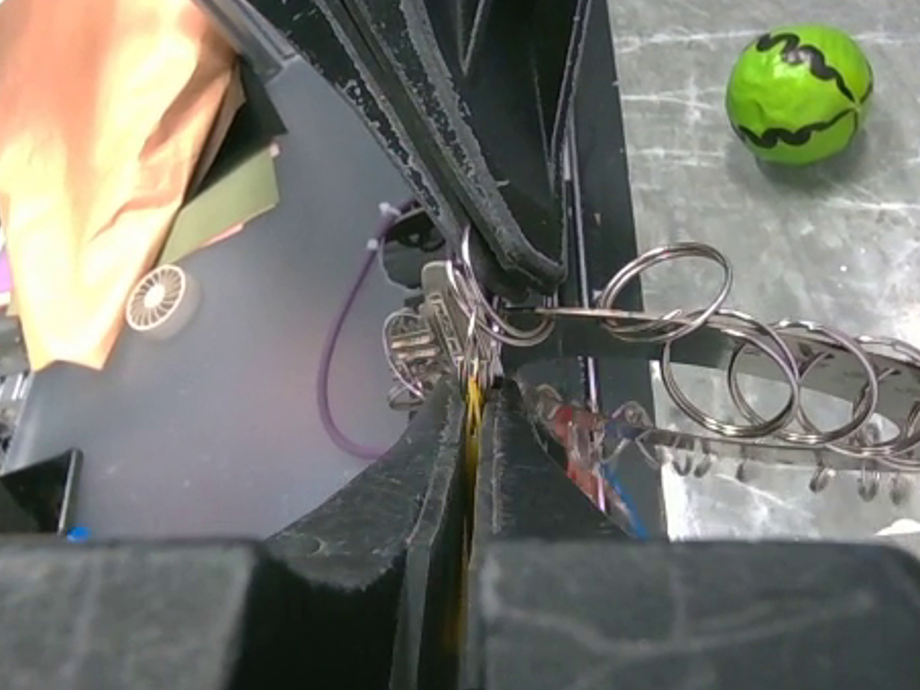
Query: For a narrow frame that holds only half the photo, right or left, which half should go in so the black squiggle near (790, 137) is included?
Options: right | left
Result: right
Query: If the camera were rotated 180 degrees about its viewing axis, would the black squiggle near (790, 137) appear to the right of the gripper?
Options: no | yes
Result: no
